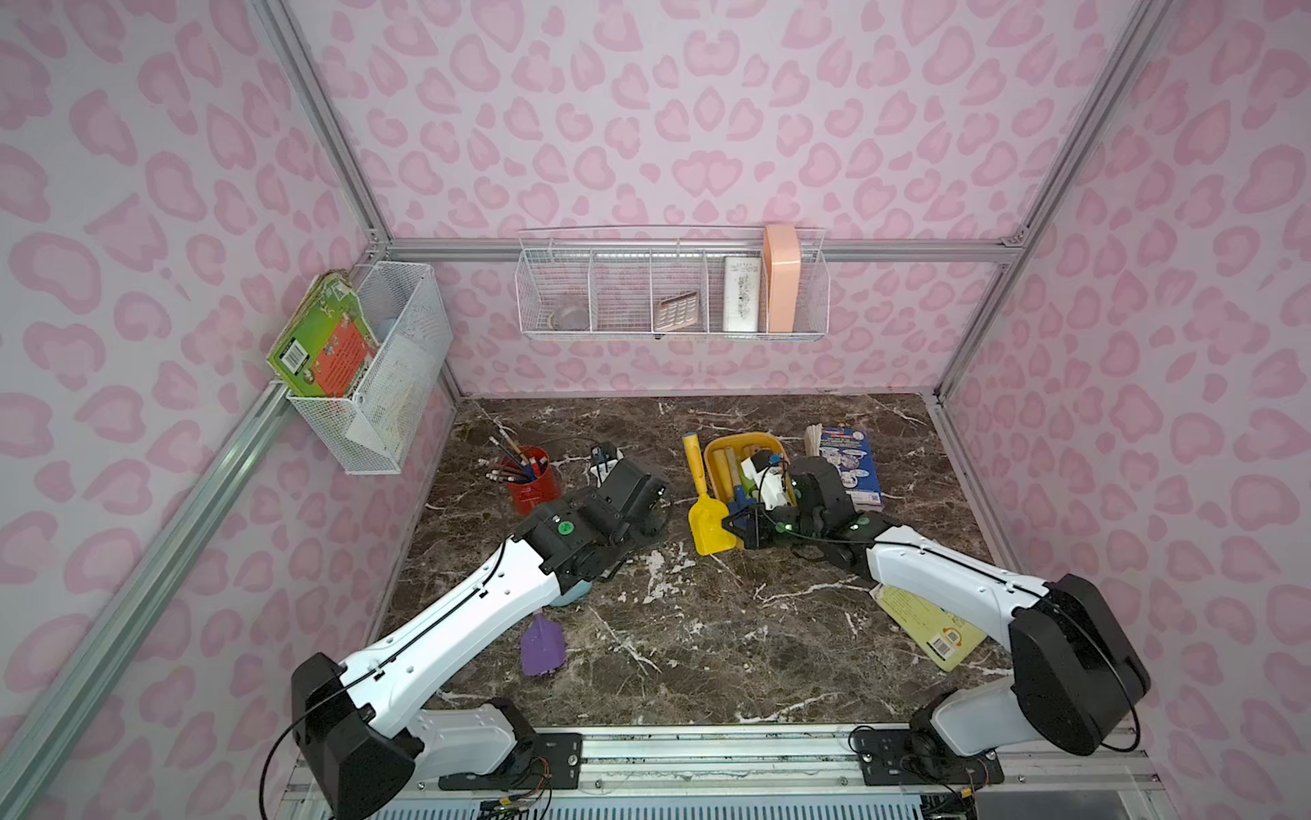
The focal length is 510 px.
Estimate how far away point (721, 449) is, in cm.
104.8
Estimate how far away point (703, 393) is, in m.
1.244
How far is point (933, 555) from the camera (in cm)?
56.0
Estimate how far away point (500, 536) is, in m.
0.995
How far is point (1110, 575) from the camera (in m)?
0.822
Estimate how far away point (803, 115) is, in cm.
83.0
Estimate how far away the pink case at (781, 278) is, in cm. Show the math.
Endpoints: (781, 222), (781, 334)
True size: about 18.7 cm
Size in pixels = 334 - 222 = 112 px
Depth = focal length * true size / size in pixels = 510 * 18.7 / 112 = 85.2 cm
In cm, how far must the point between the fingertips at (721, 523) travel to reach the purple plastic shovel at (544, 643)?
36.0
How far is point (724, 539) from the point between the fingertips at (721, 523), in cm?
2.7
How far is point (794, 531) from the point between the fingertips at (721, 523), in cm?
14.5
